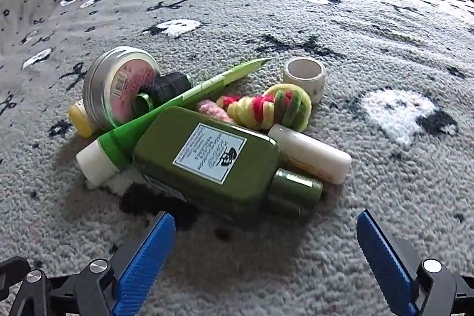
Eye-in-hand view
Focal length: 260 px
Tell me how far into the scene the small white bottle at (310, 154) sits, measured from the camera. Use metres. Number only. 0.15
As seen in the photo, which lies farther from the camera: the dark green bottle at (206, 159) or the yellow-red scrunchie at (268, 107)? yellow-red scrunchie
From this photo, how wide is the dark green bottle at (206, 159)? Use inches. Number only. 2
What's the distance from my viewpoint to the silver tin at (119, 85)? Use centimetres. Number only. 16
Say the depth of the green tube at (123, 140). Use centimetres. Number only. 15
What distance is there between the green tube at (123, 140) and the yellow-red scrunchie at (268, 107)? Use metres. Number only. 0.10
